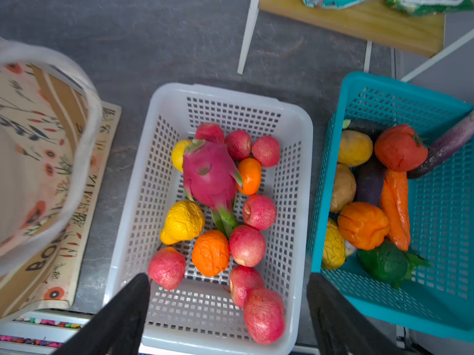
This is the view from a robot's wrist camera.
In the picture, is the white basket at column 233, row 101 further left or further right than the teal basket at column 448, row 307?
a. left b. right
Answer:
a
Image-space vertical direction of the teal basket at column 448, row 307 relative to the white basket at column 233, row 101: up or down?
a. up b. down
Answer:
b
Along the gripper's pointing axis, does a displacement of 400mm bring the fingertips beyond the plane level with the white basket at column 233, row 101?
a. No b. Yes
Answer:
b
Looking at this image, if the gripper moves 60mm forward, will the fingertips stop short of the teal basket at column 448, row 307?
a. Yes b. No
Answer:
a
